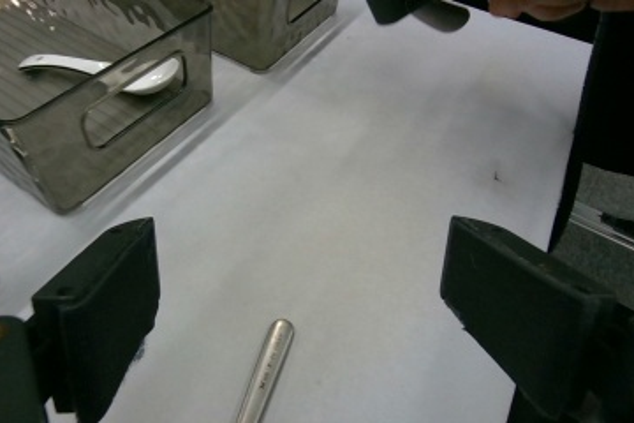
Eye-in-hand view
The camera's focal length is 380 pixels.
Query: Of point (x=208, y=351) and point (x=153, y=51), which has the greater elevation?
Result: point (x=153, y=51)
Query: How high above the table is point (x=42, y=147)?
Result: approximately 6 centimeters
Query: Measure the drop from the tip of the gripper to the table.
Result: approximately 11 centimeters
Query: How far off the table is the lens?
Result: approximately 21 centimeters
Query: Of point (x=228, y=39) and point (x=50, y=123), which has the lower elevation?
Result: point (x=228, y=39)
